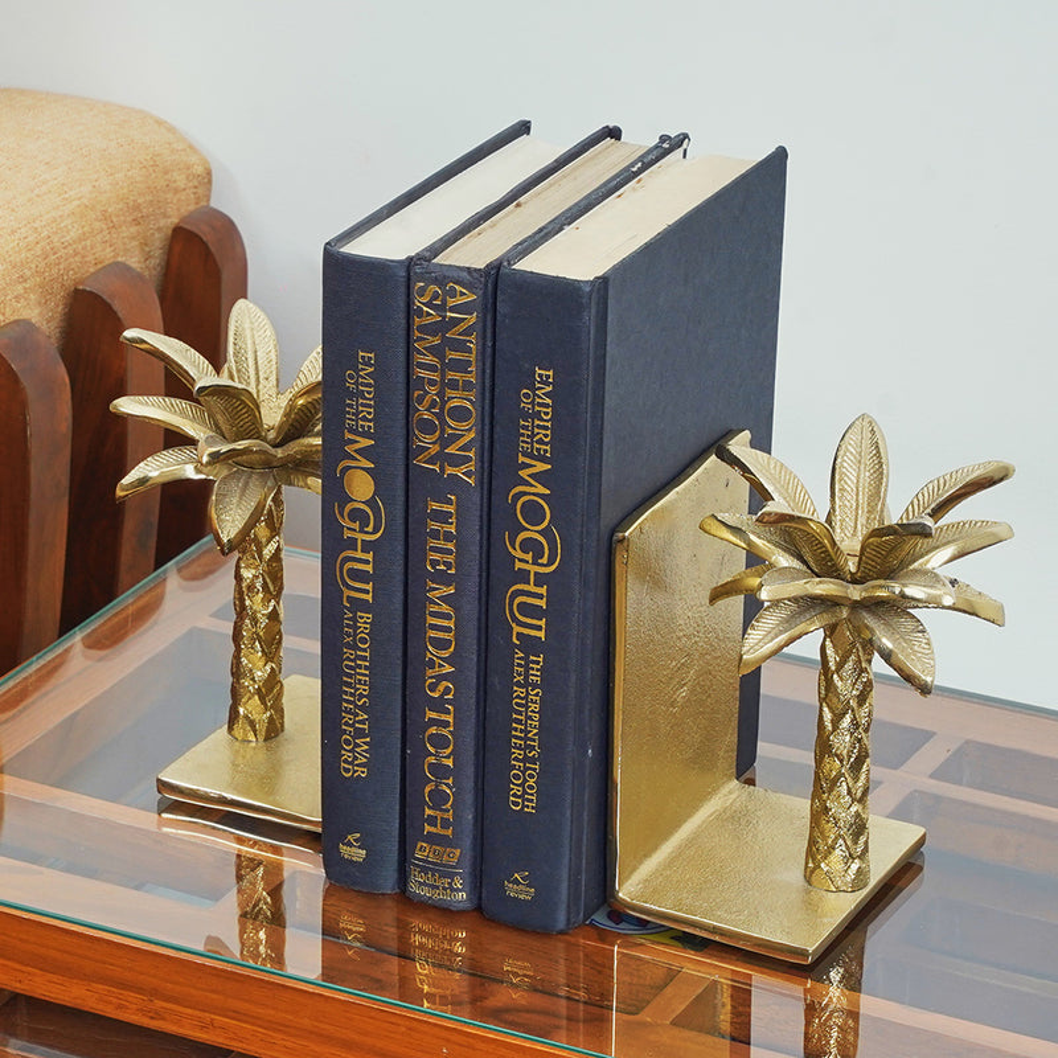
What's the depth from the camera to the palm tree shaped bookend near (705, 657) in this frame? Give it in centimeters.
115.9cm
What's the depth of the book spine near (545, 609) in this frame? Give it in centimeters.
106.5cm
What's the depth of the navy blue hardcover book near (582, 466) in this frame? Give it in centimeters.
104.4cm
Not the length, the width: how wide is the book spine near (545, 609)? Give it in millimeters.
33mm
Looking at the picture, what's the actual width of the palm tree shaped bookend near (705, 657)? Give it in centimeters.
11.4cm
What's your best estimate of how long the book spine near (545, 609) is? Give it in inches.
8.9in
